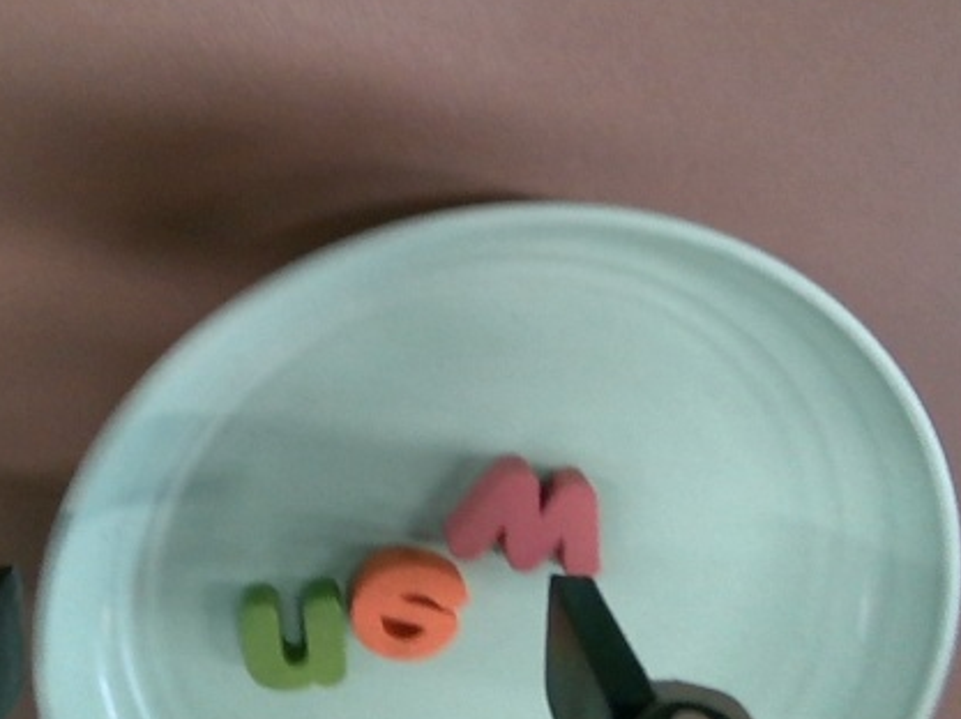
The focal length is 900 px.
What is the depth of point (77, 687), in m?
0.19
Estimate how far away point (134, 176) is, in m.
0.18
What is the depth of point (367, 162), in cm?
18.7
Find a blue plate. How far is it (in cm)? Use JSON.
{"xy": [763, 459], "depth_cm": 20.4}
